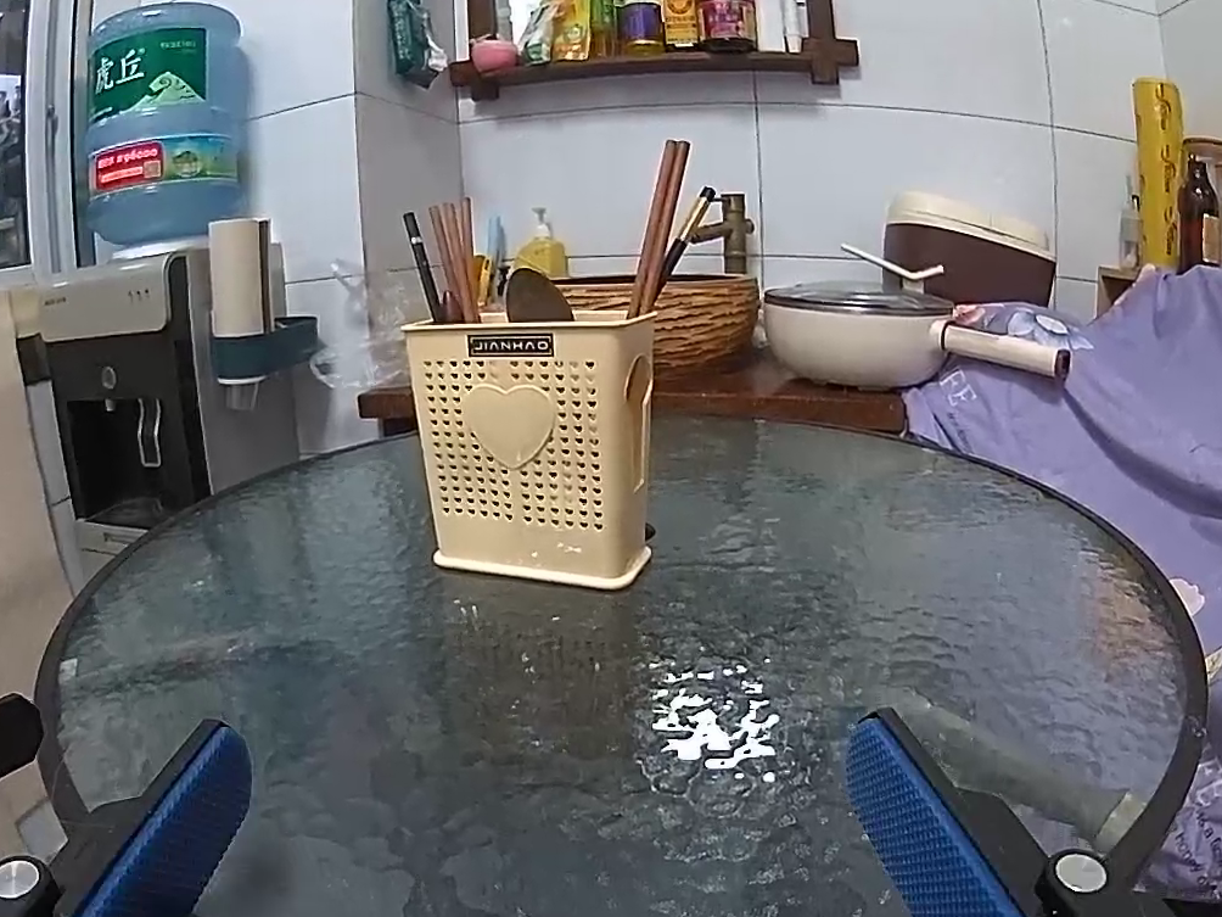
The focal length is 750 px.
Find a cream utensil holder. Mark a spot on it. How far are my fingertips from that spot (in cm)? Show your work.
Where the fingertips would meet: pixel (556, 712), depth ≈ 12.9 cm
Cream utensil holder: pixel (534, 419), depth ≈ 41.6 cm
Forward = object depth - fingertip depth = 41.6 - 12.9 = 28.7 cm
Right of the fingertips ≈ -1.0 cm
Down from the fingertips ≈ -8.5 cm
Total distance = √(forward² + right² + down²) = √(28.7² + (-1.0)² + (-8.5)²) = 29.9 cm
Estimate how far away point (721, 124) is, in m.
1.25
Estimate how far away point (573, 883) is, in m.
0.23
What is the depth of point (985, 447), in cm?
81.8
